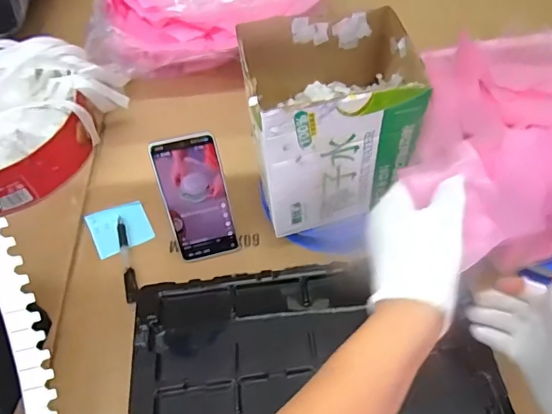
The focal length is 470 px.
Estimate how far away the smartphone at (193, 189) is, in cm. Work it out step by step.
Edges: (178, 138), (209, 257)
True size across the line of sight ≈ 15.5 cm
Size in the image = √((209 - 178)² + (257 - 138)²) = 123 px
Distance from the camera = focal length · true size / size in the image = 470 · 15.5 / 123 = 59.2 cm
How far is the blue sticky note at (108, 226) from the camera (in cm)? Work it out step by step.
Edges: (92, 240), (148, 217)
True size across the line of sight ≈ 8.5 cm
Size in the image = √((148 - 92)² + (240 - 217)²) = 61 px
Distance from the camera = focal length · true size / size in the image = 470 · 8.5 / 61 = 65.5 cm
